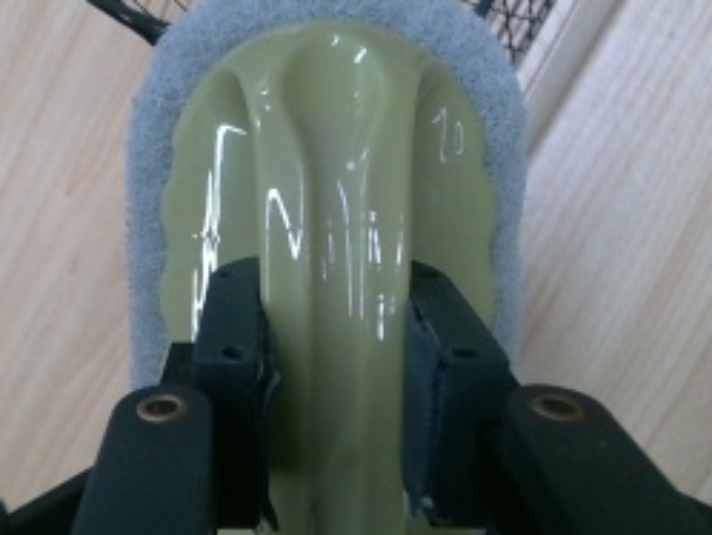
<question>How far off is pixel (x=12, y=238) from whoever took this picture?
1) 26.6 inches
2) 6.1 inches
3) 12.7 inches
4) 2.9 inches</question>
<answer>3</answer>
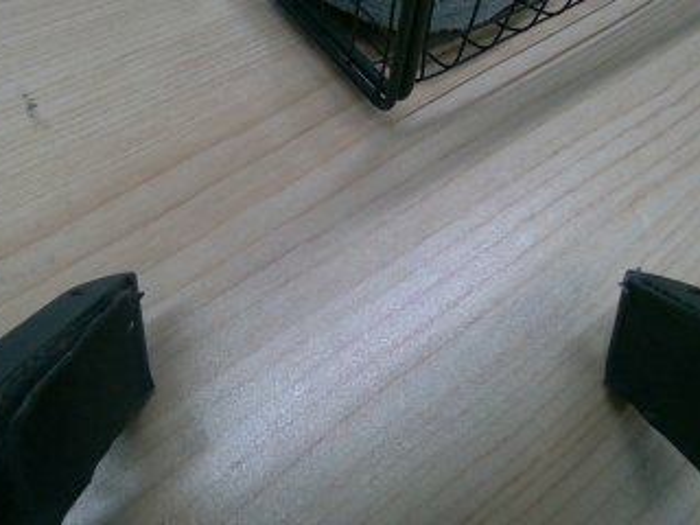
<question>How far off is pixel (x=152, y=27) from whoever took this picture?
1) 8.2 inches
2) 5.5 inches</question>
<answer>2</answer>
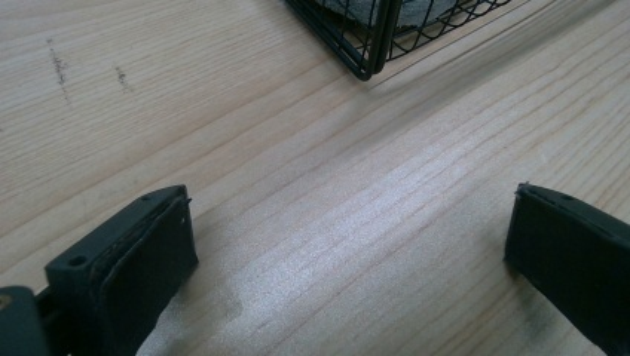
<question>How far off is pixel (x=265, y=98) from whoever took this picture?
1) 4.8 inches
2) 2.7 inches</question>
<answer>1</answer>
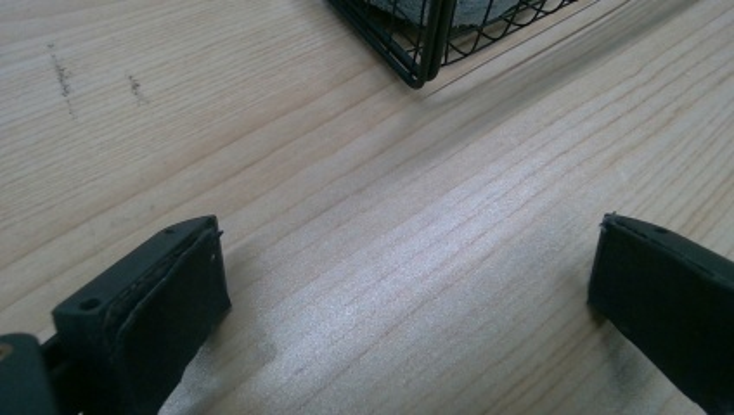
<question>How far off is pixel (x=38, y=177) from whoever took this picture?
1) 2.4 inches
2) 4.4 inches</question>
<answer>2</answer>
